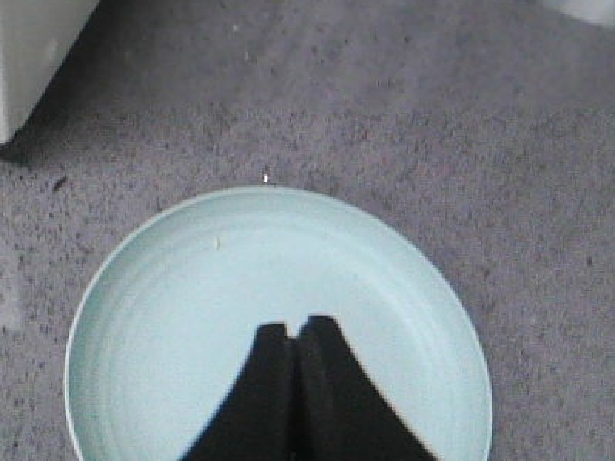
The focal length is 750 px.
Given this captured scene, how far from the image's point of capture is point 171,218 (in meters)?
0.39

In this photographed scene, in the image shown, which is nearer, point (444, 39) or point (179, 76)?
point (179, 76)

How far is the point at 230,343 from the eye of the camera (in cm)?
38.3

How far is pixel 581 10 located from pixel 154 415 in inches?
19.12

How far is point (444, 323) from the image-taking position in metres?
0.40

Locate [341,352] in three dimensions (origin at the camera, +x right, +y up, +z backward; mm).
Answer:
(4, -16, -101)

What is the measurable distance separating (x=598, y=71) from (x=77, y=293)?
42.6 centimetres

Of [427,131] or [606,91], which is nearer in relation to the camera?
[427,131]

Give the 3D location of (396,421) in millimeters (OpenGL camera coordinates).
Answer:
(10, -21, -85)

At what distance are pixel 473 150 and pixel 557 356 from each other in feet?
0.48

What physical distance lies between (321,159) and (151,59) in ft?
0.41

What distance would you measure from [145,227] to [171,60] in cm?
14.7

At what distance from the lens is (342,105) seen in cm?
49.6

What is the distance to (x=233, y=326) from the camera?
388mm

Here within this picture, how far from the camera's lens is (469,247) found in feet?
1.50

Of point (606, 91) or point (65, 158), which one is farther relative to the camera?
point (606, 91)

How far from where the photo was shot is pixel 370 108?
50.0cm

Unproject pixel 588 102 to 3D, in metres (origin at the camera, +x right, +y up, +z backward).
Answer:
(0.209, 0.095, -0.560)

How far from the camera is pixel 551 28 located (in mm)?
598

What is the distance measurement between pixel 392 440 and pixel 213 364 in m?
0.30

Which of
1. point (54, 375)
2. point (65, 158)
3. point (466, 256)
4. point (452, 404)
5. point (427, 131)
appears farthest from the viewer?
point (427, 131)

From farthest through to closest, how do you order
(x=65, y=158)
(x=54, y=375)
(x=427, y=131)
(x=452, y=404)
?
(x=427, y=131)
(x=65, y=158)
(x=452, y=404)
(x=54, y=375)

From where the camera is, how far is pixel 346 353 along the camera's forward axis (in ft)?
0.33
